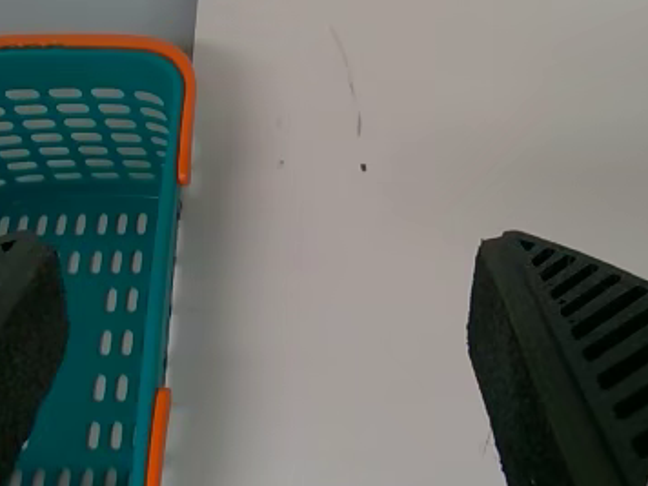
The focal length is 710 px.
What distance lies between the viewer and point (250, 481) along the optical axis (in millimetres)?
418

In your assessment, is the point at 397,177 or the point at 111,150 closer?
the point at 397,177

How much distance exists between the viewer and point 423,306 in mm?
457

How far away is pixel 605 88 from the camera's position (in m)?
0.518

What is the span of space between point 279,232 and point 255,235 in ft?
0.053

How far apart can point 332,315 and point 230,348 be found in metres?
0.067

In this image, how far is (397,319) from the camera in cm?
45.4

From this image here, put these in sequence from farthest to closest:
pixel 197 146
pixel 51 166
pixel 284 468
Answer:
pixel 51 166
pixel 197 146
pixel 284 468

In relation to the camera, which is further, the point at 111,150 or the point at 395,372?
the point at 111,150

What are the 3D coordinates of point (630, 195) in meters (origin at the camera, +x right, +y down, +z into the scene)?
(0.209, -0.033, 0.484)

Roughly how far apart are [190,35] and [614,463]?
26.65 inches

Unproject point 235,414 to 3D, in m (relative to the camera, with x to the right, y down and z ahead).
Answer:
(-0.053, 0.102, 0.433)

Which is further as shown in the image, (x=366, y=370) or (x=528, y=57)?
(x=528, y=57)

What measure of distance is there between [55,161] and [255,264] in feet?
0.805

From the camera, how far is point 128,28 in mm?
682

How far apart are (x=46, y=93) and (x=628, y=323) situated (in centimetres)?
52.2

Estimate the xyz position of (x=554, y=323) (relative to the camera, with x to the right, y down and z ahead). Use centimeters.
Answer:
(3.1, 1.1, 9.6)

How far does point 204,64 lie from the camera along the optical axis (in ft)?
1.748

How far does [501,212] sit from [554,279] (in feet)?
1.265

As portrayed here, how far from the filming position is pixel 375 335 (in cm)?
45.0

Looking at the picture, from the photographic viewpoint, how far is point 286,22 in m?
0.547

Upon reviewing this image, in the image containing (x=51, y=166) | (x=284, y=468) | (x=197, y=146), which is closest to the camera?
(x=284, y=468)

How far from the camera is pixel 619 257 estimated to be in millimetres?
467
